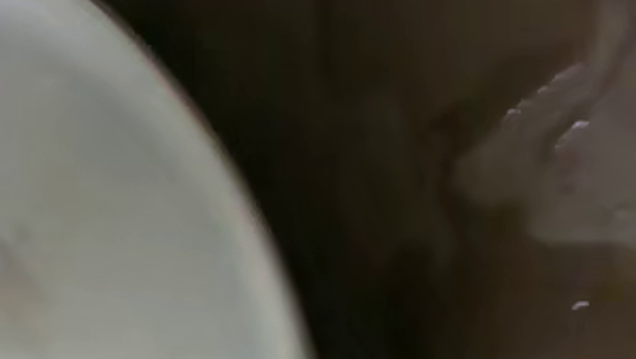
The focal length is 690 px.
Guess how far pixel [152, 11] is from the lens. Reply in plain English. From the lens, pixel [152, 11] is about 12.5 cm away.
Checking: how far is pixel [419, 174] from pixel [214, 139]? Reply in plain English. The straight-line distance between pixel [419, 174] and pixel [214, 139] is 3.6 cm.
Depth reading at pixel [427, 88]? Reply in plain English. Pixel [427, 88] sits 11.2 cm from the camera.
